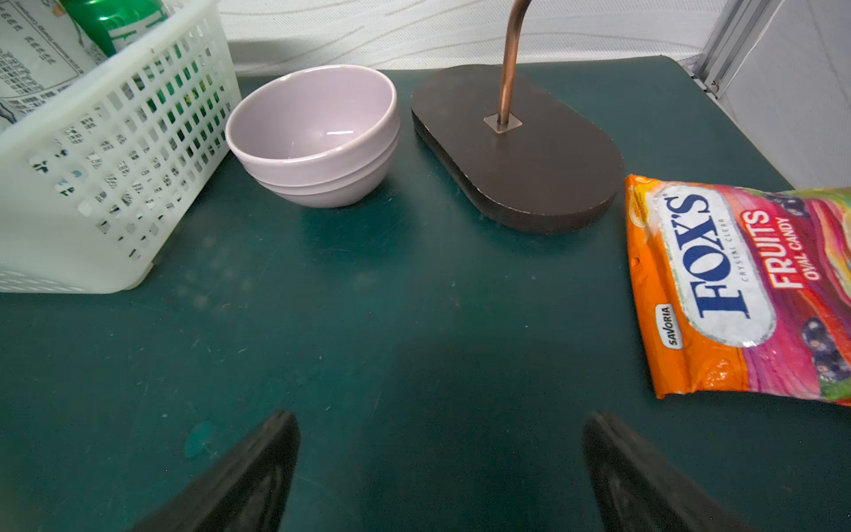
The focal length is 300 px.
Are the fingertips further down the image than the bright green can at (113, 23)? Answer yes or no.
Yes.

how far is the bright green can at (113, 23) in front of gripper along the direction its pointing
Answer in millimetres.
235 mm along the approach axis.

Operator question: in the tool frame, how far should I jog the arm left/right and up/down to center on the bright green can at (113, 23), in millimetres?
You'd move 267 mm left and 141 mm up.

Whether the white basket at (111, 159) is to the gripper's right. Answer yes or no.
no

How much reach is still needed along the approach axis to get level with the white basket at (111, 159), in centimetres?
12.4 cm ahead.

